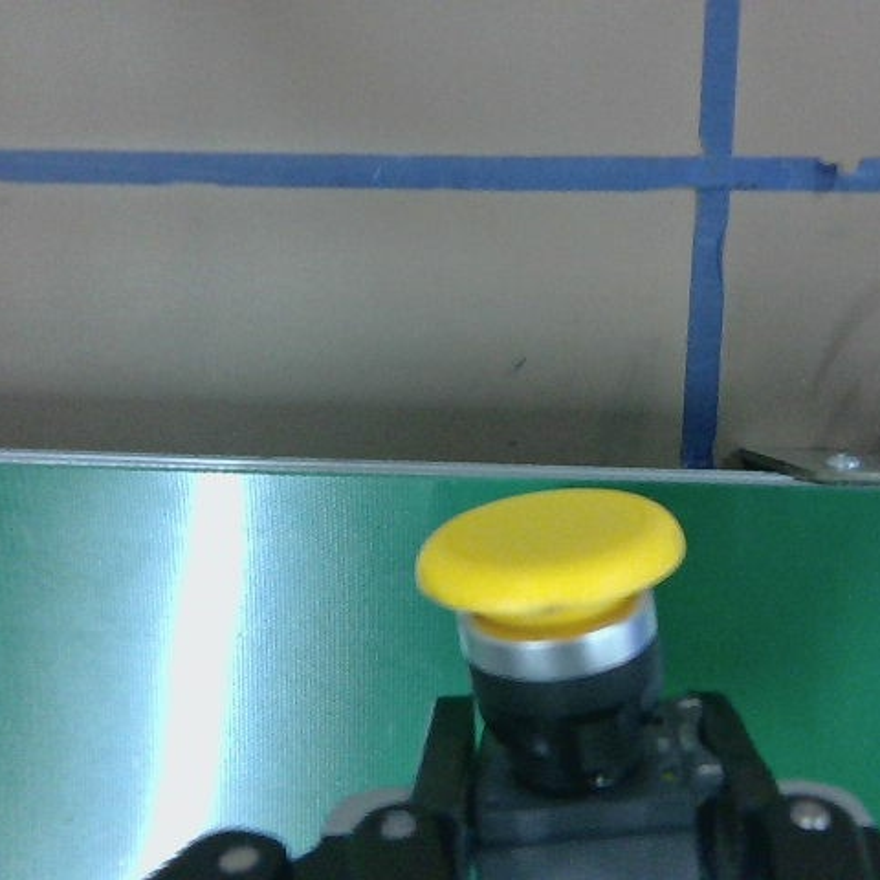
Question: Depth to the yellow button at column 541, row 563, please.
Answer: 13.0cm or so.

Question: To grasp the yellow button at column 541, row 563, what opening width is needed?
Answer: I'd estimate 4.3cm.

